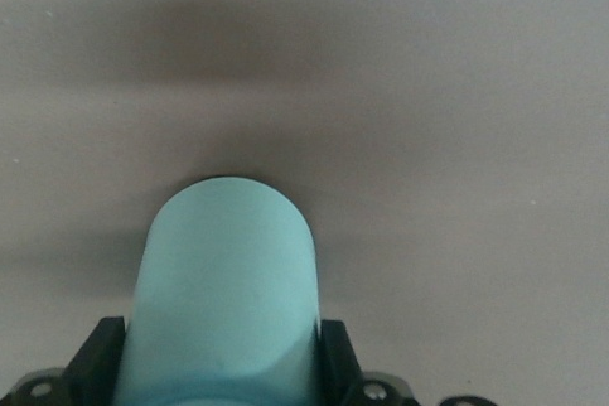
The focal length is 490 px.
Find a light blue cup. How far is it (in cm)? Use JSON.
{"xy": [217, 390], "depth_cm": 11.6}
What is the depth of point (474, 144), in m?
0.18
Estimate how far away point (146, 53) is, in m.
0.17
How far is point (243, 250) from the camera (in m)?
0.15
